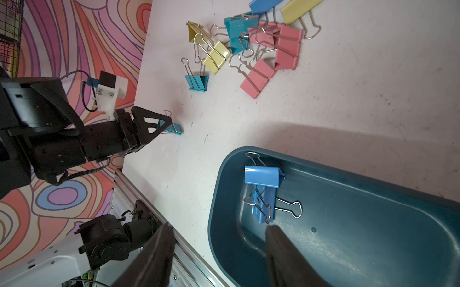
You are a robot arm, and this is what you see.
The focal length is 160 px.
Query: which is closer to the gripper fingertips, the pink binder clip at (x=261, y=74) or the pastel yellow folding binder clip at (x=219, y=54)?
Result: the pink binder clip
Query: Please state whether the dark blue binder clip at (x=266, y=176) is down or up from the pastel yellow folding binder clip at (x=219, y=54) in the image frame.
Result: down
Query: On which side of the dark blue binder clip at (x=266, y=176) do the gripper's jaws appear in the photo, left or right?
Result: left
